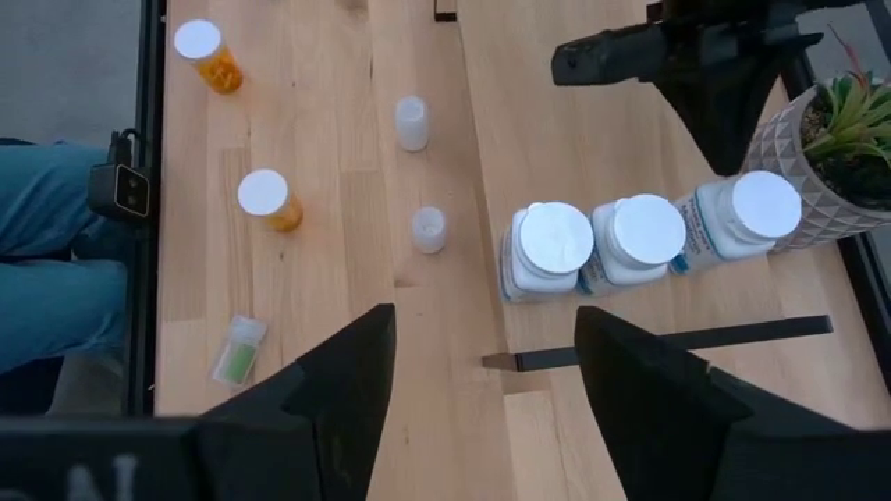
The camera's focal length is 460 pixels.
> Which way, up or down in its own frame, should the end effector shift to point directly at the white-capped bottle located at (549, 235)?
down
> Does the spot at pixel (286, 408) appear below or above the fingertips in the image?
below
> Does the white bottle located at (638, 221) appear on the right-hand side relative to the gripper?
yes
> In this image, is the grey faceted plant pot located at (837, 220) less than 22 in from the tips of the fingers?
yes
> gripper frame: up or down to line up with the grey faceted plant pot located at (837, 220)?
down
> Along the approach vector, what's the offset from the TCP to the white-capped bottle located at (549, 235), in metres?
0.129 m
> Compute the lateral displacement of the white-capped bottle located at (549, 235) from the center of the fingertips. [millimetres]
right: 44 mm
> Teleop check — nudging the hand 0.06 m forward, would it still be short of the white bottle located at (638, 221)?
yes
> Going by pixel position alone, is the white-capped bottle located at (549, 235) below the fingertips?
no
